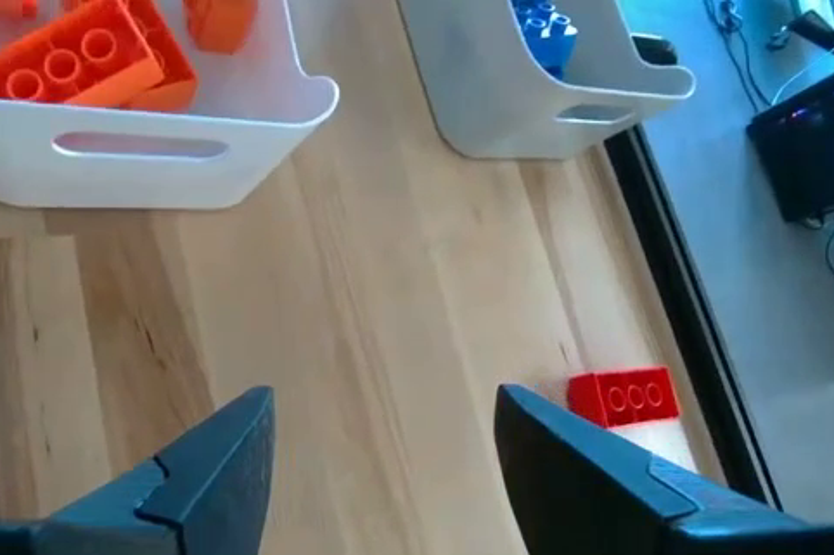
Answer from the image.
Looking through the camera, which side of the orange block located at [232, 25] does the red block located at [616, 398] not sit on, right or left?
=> Left
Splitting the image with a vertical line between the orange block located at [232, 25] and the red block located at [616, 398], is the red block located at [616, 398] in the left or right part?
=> Right
